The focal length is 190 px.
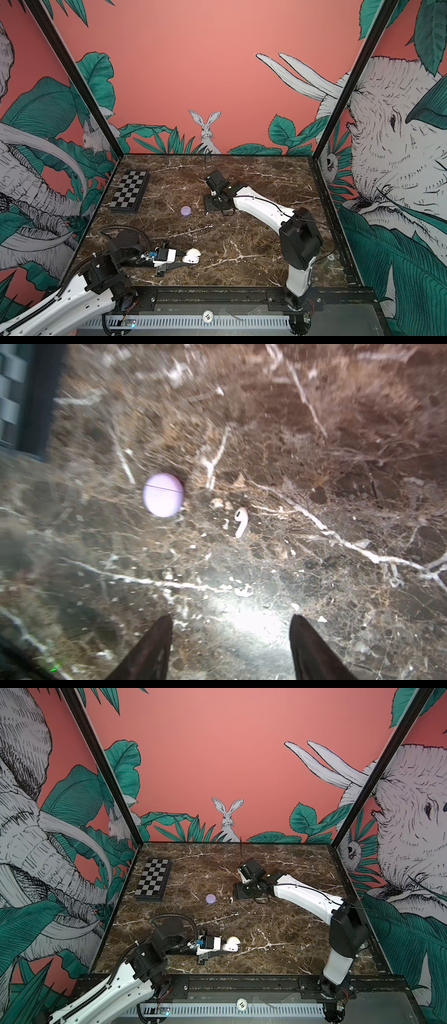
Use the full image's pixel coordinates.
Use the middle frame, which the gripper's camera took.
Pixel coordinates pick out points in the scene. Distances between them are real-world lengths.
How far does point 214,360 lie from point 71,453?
24.7cm

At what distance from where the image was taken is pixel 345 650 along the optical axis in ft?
0.60

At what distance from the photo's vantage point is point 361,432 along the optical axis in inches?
7.14

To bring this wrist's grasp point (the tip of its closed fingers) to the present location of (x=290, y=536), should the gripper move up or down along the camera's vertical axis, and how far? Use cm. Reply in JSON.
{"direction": "up", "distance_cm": 2.8}

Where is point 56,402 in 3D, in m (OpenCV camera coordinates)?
(-0.260, -0.161, 0.308)

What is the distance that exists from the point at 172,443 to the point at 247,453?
0.10 metres

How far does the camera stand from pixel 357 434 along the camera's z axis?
7.18 inches

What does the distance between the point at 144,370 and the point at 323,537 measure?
0.30m

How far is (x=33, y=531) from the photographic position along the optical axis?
325mm

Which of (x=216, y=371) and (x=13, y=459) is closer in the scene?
(x=216, y=371)

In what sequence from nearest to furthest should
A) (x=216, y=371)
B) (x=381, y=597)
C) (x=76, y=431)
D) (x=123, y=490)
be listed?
(x=381, y=597) < (x=216, y=371) < (x=123, y=490) < (x=76, y=431)

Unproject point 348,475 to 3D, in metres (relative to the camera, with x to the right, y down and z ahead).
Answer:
(0.125, -0.034, 0.184)

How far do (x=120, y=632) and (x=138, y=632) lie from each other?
33 mm

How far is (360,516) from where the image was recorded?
0.593 ft

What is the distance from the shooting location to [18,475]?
0.34 meters

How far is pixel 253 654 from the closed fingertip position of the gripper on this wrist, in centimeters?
15.9

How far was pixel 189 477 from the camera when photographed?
23.8 centimetres

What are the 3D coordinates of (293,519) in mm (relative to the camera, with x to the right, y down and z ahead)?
(76, 8, 200)

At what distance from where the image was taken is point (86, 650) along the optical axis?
0.948ft

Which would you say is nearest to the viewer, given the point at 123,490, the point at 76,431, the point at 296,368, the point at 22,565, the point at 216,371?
the point at 296,368

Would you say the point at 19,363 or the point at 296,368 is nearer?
the point at 296,368

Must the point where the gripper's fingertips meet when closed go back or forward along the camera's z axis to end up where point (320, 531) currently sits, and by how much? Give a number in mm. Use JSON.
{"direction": "forward", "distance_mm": 99}

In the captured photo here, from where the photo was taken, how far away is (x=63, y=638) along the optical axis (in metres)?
0.30

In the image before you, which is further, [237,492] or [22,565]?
[22,565]

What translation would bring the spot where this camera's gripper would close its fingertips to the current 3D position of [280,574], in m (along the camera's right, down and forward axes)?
(0.061, 0.011, 0.111)

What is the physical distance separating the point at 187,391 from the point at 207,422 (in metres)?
0.05

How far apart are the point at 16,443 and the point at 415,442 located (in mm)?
489
